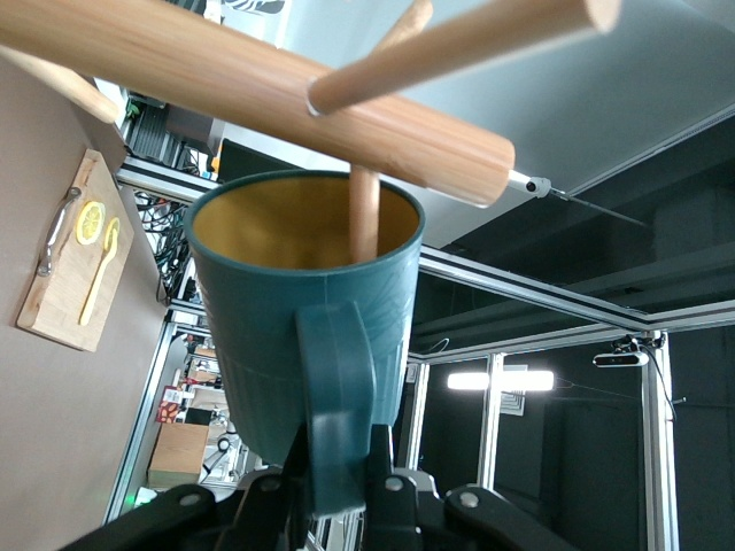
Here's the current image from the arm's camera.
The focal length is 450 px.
Depth comparison between point 295,533 and point 378,375: which is farther? Tell me briefly.
=> Point 378,375 is further.
Find the distance between point 642,358 and the camera. Tell me briefly.
=> About 923 mm from the camera.
When you look at this photo, can you tell me which of the two, point 223,278 or point 456,261, is positioned farther away from the camera that took it? Tell me briefly.
=> That's point 456,261.
How far off is point 40,231 from whoever took this picture? Tell me briefly.
=> It's roughly 505 mm from the lens.
How far back from the lens is point 208,95? Tell me briefly.
=> Close to 116 mm.
Work out how far point 223,278 is from point 295,533. Tell me briefly.
=> Estimated: 74 mm.
